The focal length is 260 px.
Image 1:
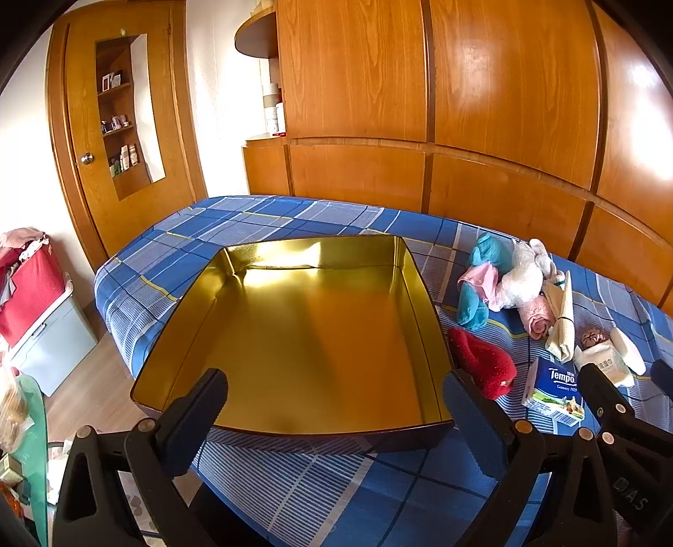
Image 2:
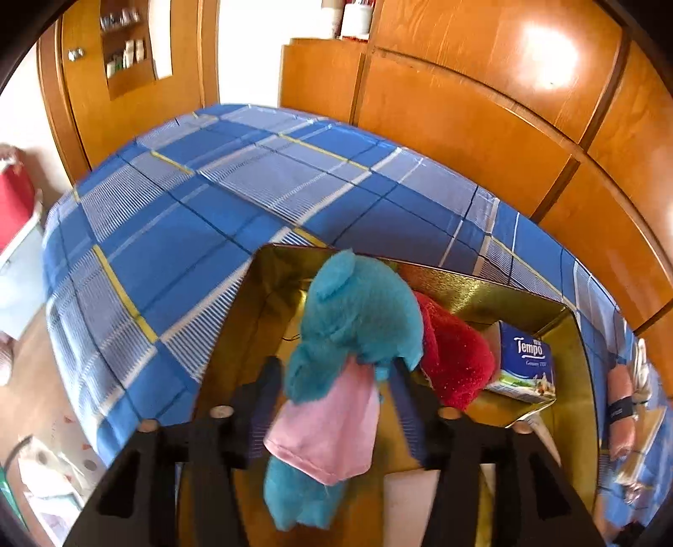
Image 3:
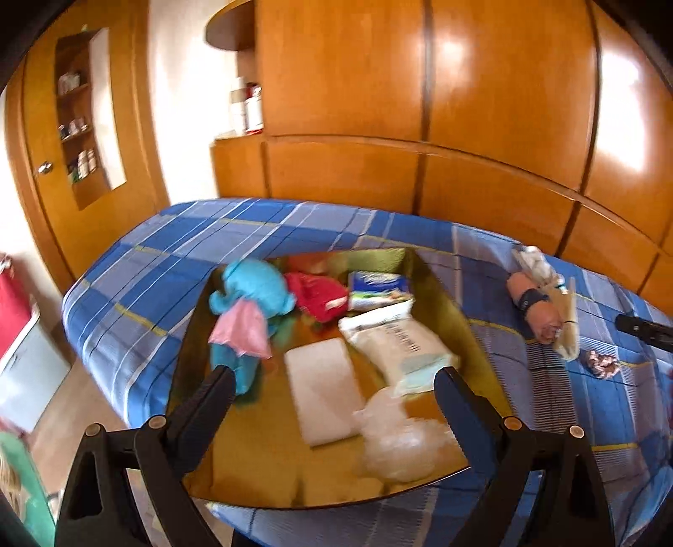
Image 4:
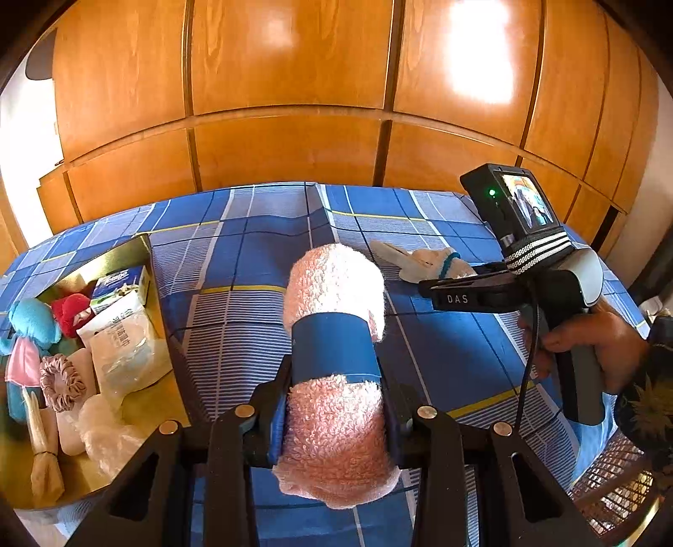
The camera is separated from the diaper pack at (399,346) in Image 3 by 0.245 m.
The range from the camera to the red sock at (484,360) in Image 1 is 0.203 m.
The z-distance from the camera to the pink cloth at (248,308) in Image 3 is 0.255 m.
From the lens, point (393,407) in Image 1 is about 0.213 m away.
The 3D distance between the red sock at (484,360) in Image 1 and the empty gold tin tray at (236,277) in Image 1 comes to 0.356 m.
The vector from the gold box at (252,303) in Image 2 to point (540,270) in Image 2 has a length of 0.333 m.
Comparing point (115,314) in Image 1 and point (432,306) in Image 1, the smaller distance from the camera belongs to point (432,306) in Image 1.
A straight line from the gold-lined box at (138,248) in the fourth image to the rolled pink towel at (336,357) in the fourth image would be 0.306 m long.
